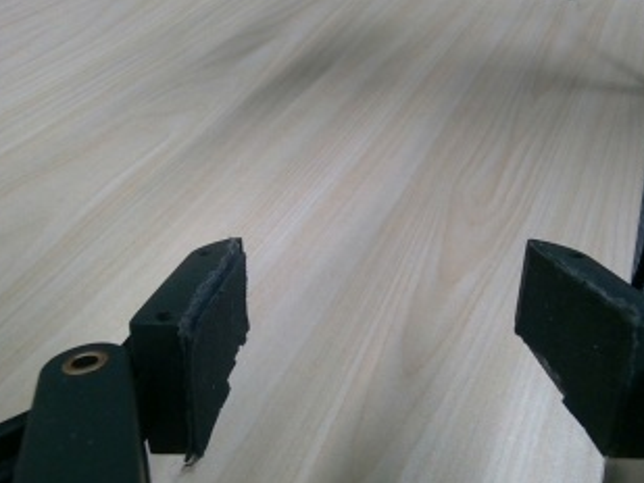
<question>Camera distance of the spot at x=282, y=144?
(a) 35.7 cm
(b) 24.0 cm
(c) 16.1 cm</question>
<answer>b</answer>
<question>Camera distance of the spot at x=401, y=273?
(a) 18.8 cm
(b) 9.3 cm</question>
<answer>a</answer>
<question>Camera distance of the spot at x=378, y=452?
(a) 14.5 cm
(b) 29.6 cm
(c) 60.1 cm
(d) 122.4 cm</question>
<answer>a</answer>
<question>Camera distance of the spot at x=171, y=198?
(a) 21.5 cm
(b) 2.4 cm
(c) 10.3 cm
(d) 4.9 cm</question>
<answer>a</answer>
<question>Camera distance of the spot at x=163, y=363?
(a) 14.7 cm
(b) 6.9 cm</question>
<answer>b</answer>
<question>Camera distance of the spot at x=622, y=436?
(a) 5.0 cm
(b) 3.5 cm
(c) 7.0 cm</question>
<answer>c</answer>
<question>What's the z-distance of the spot at x=51, y=80 from the camera?
(a) 201.2 cm
(b) 103.7 cm
(c) 27.5 cm
(d) 53.4 cm</question>
<answer>c</answer>
